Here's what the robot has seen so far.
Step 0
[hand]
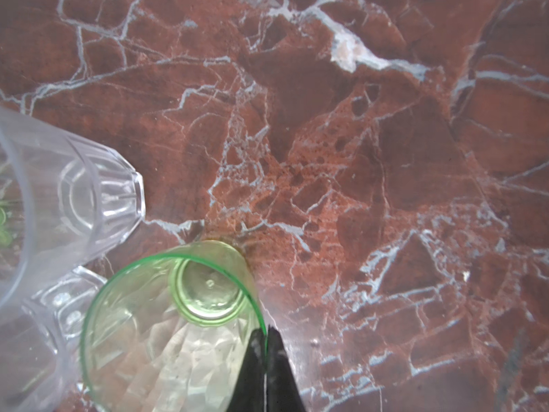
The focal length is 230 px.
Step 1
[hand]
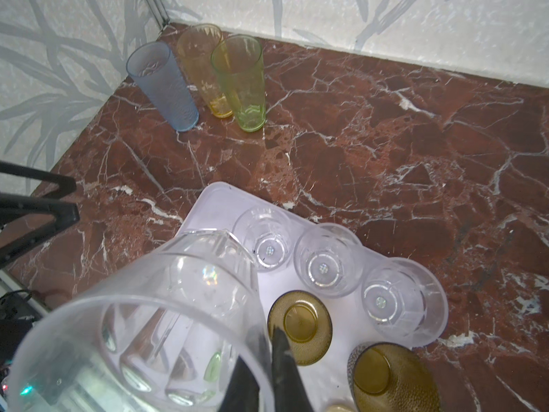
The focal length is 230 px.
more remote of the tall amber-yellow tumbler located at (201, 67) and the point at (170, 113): the point at (170, 113)
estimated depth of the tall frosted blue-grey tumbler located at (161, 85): 40 cm
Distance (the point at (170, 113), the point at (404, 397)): 55 cm
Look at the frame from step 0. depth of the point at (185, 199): 16 cm
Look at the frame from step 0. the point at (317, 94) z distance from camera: 16 cm
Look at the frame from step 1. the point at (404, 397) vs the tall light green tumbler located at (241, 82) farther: the tall light green tumbler located at (241, 82)
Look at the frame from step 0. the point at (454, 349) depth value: 18 cm
